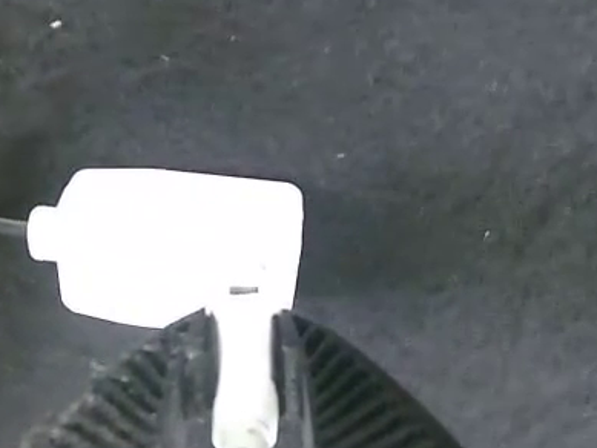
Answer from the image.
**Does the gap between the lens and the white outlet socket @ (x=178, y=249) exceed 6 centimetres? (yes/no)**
Yes

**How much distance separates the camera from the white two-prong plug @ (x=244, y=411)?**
12.0 centimetres

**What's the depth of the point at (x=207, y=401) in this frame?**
12.2 centimetres

